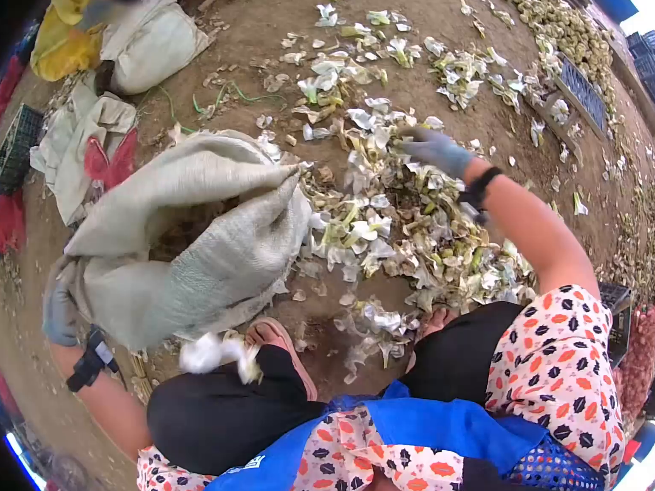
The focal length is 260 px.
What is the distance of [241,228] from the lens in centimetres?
34.6

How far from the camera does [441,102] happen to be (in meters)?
0.612

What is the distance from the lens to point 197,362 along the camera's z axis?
9.53 inches

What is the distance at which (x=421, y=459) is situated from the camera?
119mm

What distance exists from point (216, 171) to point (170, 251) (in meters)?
0.202

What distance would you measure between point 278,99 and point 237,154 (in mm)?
308

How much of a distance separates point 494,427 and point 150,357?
0.888 m

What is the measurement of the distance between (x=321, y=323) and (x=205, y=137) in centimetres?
47.9

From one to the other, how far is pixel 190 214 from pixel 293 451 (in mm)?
425

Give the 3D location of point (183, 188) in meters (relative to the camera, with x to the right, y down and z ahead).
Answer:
(-0.188, -0.073, 0.297)

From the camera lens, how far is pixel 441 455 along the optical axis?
115mm

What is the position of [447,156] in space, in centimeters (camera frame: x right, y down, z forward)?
(18.9, -14.5, 37.1)

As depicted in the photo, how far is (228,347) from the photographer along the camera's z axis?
11.70 inches

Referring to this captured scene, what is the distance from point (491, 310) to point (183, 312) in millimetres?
426

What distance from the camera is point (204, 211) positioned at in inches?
18.13

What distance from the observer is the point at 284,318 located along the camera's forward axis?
1.997 ft

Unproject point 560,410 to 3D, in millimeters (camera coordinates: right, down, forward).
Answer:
(153, 115, 95)

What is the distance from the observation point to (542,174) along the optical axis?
0.621 meters
